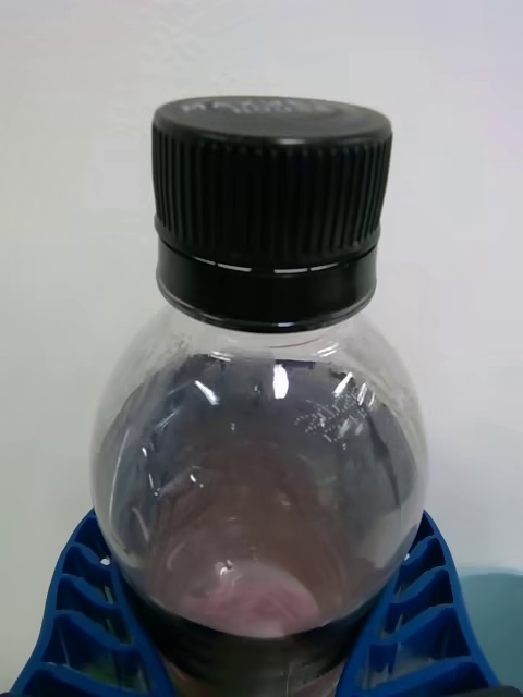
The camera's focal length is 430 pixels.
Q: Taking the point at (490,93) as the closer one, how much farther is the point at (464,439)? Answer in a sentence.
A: That's about 2.4 in.
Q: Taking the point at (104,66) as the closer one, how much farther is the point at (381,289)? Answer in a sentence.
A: That's about 1.8 in.
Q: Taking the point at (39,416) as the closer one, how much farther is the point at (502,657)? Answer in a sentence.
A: That's about 2.5 in.
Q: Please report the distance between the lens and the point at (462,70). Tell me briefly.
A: 8.1 in.
